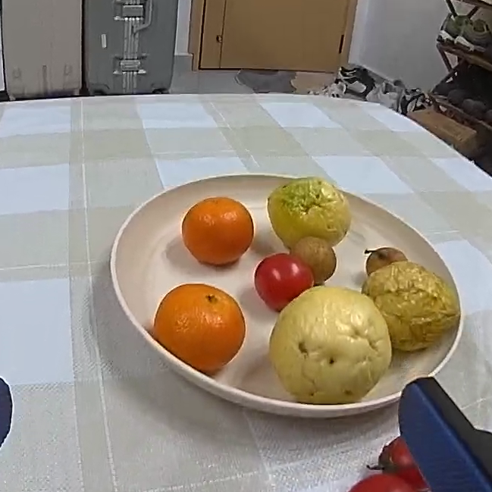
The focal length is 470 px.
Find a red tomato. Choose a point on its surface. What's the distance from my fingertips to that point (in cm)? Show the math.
Where the fingertips would meet: at (202, 362), depth: about 13.1 cm
Red tomato: at (281, 277), depth: about 27.4 cm
Ahead = object depth - fingertip depth = 27.4 - 13.1 = 14.3 cm
Right of the fingertips: about 4.7 cm
Down from the fingertips: about -1.3 cm
Distance = sqrt(ahead^2 + right^2 + down^2) = sqrt(14.3^2 + 4.7^2 + (-1.3)^2) = 15.1 cm
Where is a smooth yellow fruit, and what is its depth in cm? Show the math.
Position in the image: (306, 206)
Opposite edges: (268, 215), (349, 209)
Span in pixels = sqrt((349 - 268)^2 + (215 - 209)^2) = 81 px
True span: about 5.8 cm
Distance from the camera = focal length * true span / span in pixels = 470 * 5.8 / 81 = 33.7 cm
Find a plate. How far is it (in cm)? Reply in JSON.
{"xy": [150, 261], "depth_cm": 31.0}
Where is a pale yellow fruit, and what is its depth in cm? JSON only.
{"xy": [331, 349], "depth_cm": 19.7}
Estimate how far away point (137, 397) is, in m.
0.232
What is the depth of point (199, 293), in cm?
23.9
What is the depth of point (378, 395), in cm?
22.2
